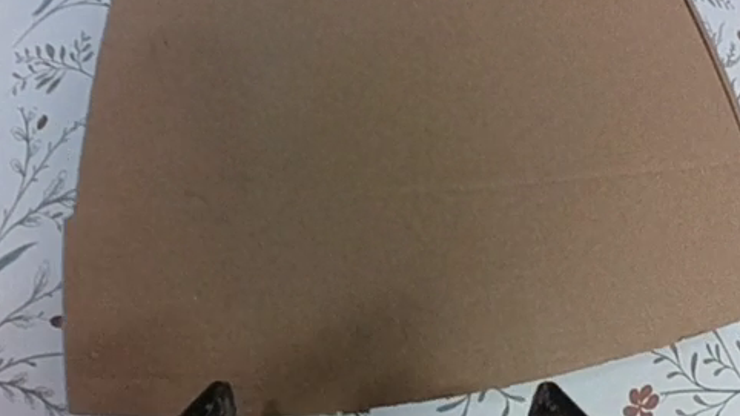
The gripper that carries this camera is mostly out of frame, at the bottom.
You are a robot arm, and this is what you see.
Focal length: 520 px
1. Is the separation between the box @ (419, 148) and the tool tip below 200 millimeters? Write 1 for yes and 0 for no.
1
